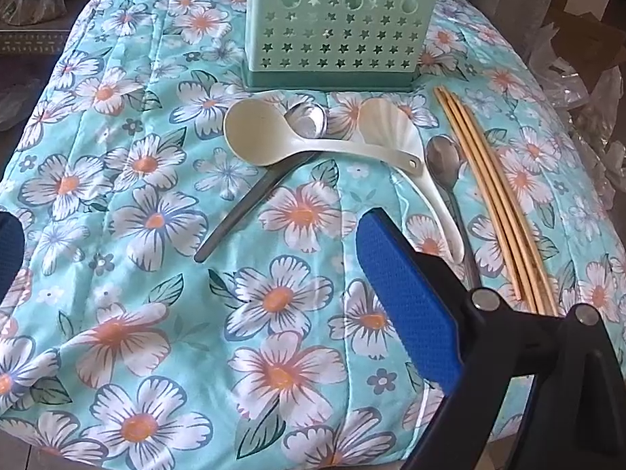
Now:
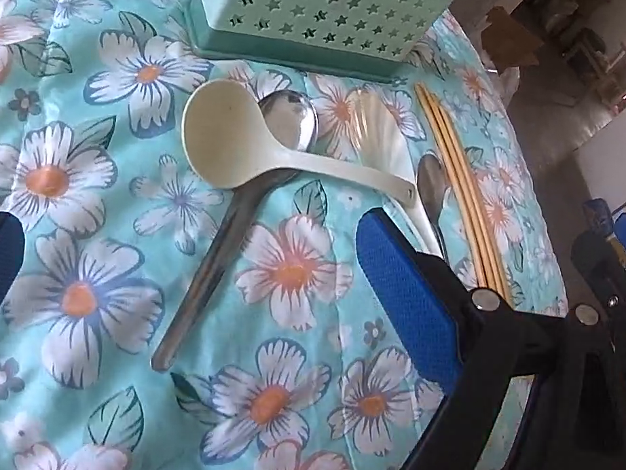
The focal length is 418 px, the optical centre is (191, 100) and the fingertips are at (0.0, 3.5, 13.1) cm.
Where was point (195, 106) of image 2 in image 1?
[231, 116]
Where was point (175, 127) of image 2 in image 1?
[223, 131]
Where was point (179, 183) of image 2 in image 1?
[227, 164]
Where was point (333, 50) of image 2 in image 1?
[348, 72]
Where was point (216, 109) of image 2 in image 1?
[250, 118]
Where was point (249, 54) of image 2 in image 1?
[283, 85]
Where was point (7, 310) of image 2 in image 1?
[111, 226]
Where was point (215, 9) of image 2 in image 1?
[251, 58]
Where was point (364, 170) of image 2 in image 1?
[370, 146]
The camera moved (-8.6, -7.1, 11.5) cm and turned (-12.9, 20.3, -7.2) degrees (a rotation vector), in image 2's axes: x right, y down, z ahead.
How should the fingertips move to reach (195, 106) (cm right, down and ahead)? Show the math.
Match in image 1: (231, 116)
Lens distortion: small
With the camera's turn undone = (231, 116) rotated by (12.9, -20.3, 7.2) degrees = (83, 15)
Shift in x = 83 - 195 = -112 px
Pixels from centre = 83 - 191 = -108 px
Depth = (focal length × move right - pixels from centre × move ahead) / shift = (418 × (-8.6) - (-108) × 11.5) / (-112) = (-3594.8 - (-1242)) / (-112) = -2352.8 / (-112) = 21.0 cm
Right of the camera = (x - centre x) × depth / focal length = (195 - 191) × 21.0 / 418 = 0.2 cm
Down from the camera = (y - centre y) × depth / focal length = (106 - 100) × 21.0 / 418 = 0.3 cm
From the fingertips = (right, down, depth) - fingertips = (0.2, 0.3, 21.0) - (0.0, 3.5, 13.1) = (0.2, -3.2, 7.9) cm
Between the fingers? no
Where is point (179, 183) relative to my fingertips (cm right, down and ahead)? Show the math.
Match in image 1: (227, 164)
Lens distortion: small
With the camera's turn undone = (227, 164) rotated by (12.9, -20.3, 7.2) degrees = (74, 64)
Shift in y = 64 - 183 = -119 px
Pixels from centre = 64 - 100 = -36 px
Depth = (focal length × move down - pixels from centre × move ahead) / shift = (418 × (-7.1) - (-36) × 11.5) / (-119) = (-2967.8 - (-414)) / (-119) = -2553.8 / (-119) = 21.5 cm
Right of the camera = (x - centre x) × depth / focal length = (179 - 191) × 21.5 / 418 = -0.6 cm
Down from the camera = (y - centre y) × depth / focal length = (183 - 100) × 21.5 / 418 = 4.3 cm
From the fingertips = (right, down, depth) - fingertips = (-0.6, 4.3, 21.5) - (0.0, 3.5, 13.1) = (-0.6, 0.8, 8.4) cm
Between the fingers? no
